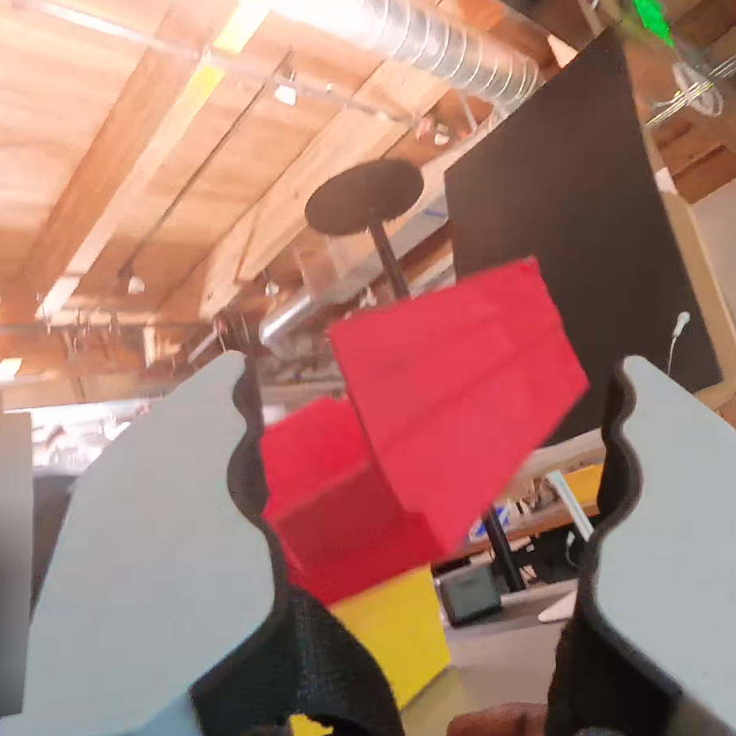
Query: Give the depth of the spot at pixel (8,12) relative to the camera. Answer in a sentence.
Result: The estimated depth of the spot at pixel (8,12) from the camera is 3.01 m.
Query: Is the spot at pixel (314,65) less than 8.6 m away from where the picture was taken? Yes or no?
Result: yes
Query: The spot at pixel (201,234) — depth? Answer in a sentence.
Result: The estimated depth of the spot at pixel (201,234) from the camera is 5.15 m.
Query: The spot at pixel (667,365) and the spot at pixel (581,228): which is further from the camera? Answer in a sentence.
Result: Of the spot at pixel (667,365) and the spot at pixel (581,228), the more distant from the viewpoint is the spot at pixel (581,228).
Query: Looking at this photo, what's the depth of the spot at pixel (348,191)? Answer in a sentence.
Result: The spot at pixel (348,191) has a depth from the camera of 2.09 m.
